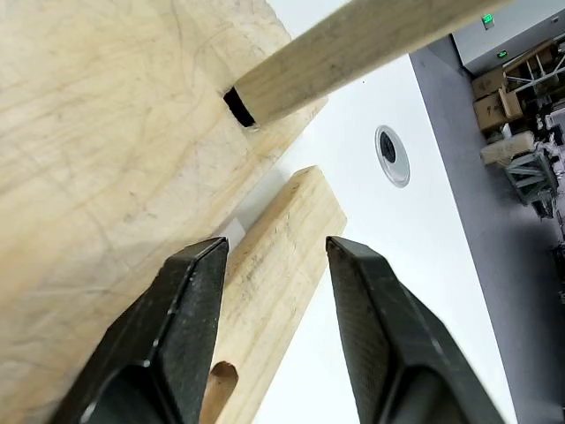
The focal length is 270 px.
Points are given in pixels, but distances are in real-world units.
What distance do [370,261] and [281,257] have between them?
0.062 meters

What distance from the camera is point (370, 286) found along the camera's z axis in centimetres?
6.4

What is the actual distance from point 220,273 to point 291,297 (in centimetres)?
5.3

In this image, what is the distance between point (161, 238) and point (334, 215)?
3.86 inches

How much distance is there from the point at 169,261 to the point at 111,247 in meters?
0.026

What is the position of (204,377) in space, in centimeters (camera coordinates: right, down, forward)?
(-2.2, 4.3, 7.8)

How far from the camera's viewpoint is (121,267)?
0.275ft

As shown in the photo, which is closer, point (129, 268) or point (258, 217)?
point (129, 268)

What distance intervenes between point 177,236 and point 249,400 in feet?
0.238

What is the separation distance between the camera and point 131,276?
3.37 inches

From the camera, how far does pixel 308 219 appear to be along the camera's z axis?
14.8cm

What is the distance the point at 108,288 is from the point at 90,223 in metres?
0.020

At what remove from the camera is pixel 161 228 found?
0.103 m

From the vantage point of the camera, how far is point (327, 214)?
6.19 inches

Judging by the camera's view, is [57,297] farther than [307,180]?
No

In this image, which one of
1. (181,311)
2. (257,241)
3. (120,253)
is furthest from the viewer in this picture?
(257,241)

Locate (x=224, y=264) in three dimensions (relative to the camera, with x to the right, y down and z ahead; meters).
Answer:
(-0.019, 0.012, 0.093)

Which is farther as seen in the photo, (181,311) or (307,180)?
(307,180)

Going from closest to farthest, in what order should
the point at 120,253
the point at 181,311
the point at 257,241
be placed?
the point at 181,311
the point at 120,253
the point at 257,241

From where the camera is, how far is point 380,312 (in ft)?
0.194

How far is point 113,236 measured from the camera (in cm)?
8.5

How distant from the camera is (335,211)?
0.524ft

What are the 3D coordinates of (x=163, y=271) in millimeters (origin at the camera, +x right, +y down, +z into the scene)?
(-29, 11, 68)
